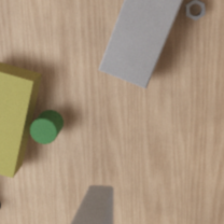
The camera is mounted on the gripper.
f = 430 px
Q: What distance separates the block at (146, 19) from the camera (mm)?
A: Somewhere near 345 mm.
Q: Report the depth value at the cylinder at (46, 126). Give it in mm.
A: About 396 mm.
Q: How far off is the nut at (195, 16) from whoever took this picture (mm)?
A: Estimated at 361 mm.
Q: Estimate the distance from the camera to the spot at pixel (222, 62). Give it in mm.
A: 380 mm or so.
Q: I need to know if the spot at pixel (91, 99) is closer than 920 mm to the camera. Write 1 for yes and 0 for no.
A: 1
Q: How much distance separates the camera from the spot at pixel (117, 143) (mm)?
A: Roughly 420 mm.
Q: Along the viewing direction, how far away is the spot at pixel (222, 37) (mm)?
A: About 372 mm.
